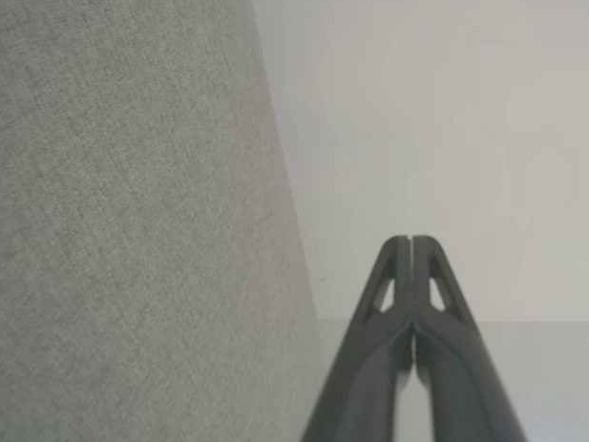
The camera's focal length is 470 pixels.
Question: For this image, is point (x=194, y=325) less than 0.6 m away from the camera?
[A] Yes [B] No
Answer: [A] Yes

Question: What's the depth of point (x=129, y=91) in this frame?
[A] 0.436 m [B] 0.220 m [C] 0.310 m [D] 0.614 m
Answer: [B] 0.220 m

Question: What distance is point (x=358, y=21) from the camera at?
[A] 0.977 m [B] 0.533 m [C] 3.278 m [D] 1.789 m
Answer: [B] 0.533 m

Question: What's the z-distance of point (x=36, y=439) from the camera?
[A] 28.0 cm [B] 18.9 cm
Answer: [B] 18.9 cm

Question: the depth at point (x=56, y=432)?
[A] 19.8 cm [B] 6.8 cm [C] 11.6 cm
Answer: [A] 19.8 cm

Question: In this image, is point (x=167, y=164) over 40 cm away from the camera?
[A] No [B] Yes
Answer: [A] No

